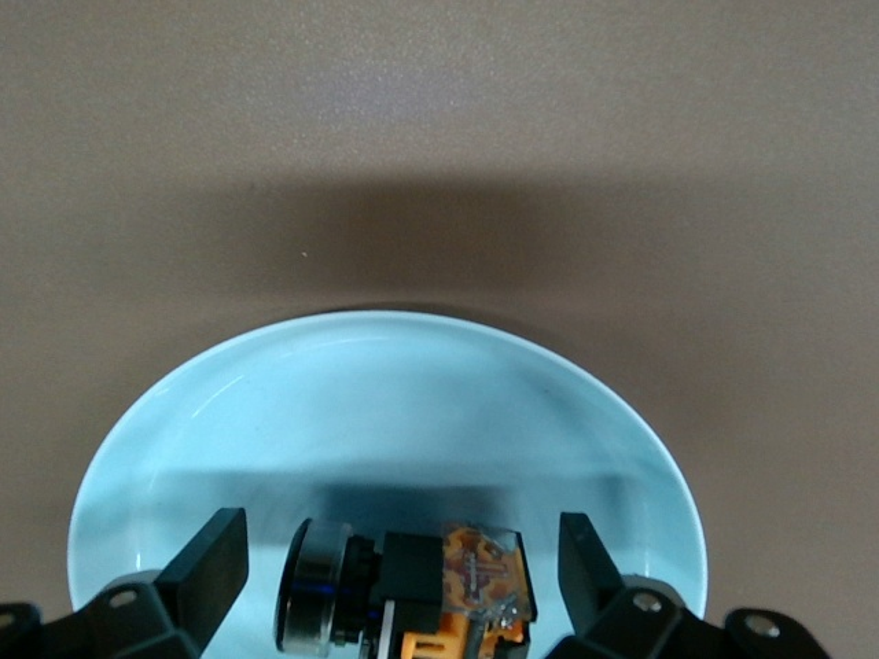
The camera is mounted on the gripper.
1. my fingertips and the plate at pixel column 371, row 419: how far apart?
roughly 3.7 cm
